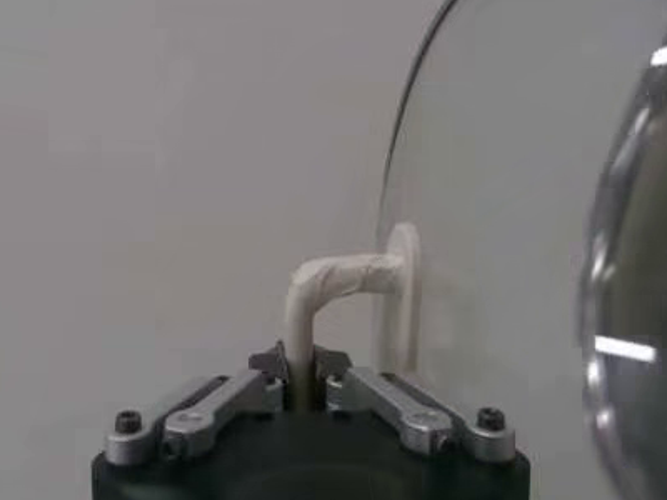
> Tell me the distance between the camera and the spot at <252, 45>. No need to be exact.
49 cm
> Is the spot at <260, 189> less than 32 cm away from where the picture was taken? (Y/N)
N
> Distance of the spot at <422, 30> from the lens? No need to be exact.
50 cm
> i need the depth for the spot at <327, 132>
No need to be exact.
50 cm
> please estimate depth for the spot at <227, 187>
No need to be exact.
50 cm
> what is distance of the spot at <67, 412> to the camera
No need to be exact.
51 cm
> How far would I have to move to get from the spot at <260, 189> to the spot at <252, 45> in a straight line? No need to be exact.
13 cm
